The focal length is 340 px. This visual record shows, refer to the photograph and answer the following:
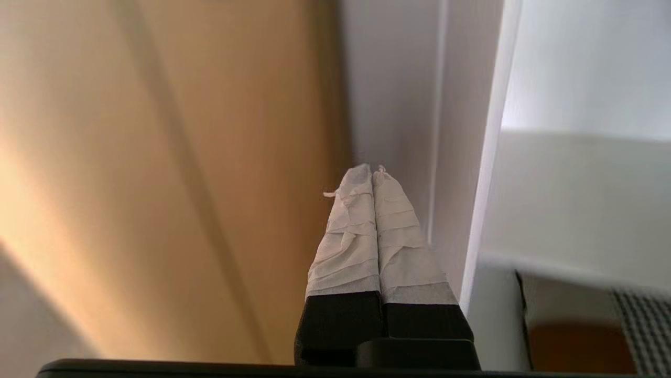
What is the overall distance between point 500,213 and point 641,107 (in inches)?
18.43

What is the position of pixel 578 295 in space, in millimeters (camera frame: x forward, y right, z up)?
(841, 609, -250)

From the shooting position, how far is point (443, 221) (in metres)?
0.439

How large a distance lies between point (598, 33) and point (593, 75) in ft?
0.295

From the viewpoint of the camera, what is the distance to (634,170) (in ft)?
2.217

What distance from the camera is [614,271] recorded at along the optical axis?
1.633 ft

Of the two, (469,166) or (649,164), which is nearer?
(469,166)

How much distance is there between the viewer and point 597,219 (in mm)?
581

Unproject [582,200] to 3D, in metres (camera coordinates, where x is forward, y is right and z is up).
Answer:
(0.625, 0.459, -0.011)

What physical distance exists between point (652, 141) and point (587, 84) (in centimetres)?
18.7

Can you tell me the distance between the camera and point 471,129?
0.350 meters

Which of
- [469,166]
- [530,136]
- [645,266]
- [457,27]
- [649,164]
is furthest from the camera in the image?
[530,136]

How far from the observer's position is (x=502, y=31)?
28.4 centimetres

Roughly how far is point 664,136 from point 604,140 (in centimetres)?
12.3

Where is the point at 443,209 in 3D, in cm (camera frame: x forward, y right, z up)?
(42.5, 13.6, -1.8)

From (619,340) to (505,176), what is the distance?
1.446ft

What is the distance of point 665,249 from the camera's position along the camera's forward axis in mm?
514

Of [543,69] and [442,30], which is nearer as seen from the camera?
[442,30]

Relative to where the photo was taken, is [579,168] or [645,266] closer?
[645,266]

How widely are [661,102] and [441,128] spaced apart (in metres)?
0.716

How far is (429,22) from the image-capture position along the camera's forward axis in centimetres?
30.4

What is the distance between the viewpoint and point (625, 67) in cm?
71.9

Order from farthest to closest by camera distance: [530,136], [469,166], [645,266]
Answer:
[530,136] → [645,266] → [469,166]
